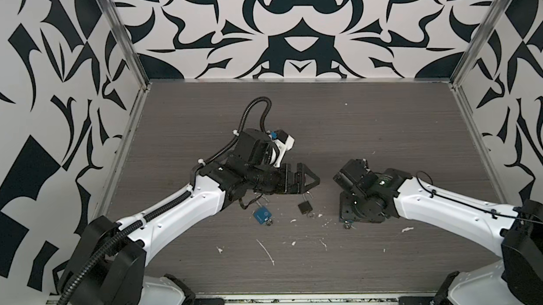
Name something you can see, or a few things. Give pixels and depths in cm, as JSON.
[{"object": "blue padlock", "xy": [262, 214], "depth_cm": 90.3}, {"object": "black padlock", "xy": [305, 207], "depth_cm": 92.6}]
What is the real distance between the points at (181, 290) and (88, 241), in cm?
27.7
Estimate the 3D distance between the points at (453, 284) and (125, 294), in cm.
59.3
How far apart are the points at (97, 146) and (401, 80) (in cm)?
108.9
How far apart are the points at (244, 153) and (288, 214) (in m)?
0.343
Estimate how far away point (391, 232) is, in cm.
88.7
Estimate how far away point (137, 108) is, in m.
1.225
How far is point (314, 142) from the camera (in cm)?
107.7
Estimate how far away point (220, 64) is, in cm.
123.1
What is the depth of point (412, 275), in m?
0.817
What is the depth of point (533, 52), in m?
0.904
